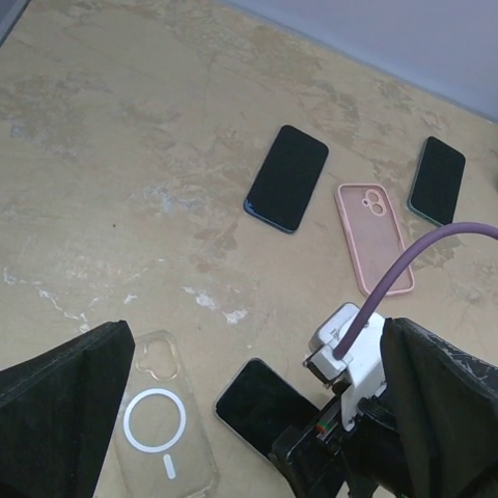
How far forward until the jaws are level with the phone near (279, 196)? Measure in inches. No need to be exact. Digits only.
13
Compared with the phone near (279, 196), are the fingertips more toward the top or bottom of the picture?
bottom
